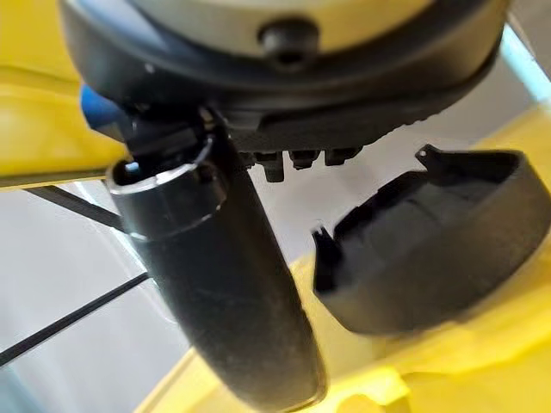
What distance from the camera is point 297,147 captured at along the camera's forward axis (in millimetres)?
83

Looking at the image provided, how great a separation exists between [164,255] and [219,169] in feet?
0.085

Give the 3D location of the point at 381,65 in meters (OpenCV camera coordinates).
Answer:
(0.019, -0.027, 0.046)

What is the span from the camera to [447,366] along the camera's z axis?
0.133 meters

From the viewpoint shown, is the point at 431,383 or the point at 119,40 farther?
the point at 431,383

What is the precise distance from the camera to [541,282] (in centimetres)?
14.1

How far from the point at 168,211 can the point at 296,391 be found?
77 millimetres

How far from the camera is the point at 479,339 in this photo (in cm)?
13.4

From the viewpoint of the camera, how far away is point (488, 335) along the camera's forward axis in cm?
13.3

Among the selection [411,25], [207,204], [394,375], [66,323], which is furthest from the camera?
[66,323]

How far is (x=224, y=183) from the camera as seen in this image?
6.3cm

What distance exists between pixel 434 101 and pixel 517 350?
132 mm

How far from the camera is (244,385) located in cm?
8.6

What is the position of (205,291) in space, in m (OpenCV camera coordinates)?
(-0.018, 0.021, 0.070)

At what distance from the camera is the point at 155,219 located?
6.2 centimetres

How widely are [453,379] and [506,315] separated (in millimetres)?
46

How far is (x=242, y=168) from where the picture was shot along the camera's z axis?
0.229 feet

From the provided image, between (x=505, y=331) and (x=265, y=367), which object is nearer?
(x=265, y=367)

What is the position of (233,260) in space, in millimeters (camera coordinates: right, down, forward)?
(-11, 12, 68)

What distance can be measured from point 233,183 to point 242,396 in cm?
7.5

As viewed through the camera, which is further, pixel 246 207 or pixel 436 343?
pixel 436 343

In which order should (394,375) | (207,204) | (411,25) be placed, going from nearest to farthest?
(411,25) → (207,204) → (394,375)

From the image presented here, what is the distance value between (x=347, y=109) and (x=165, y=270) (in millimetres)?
59
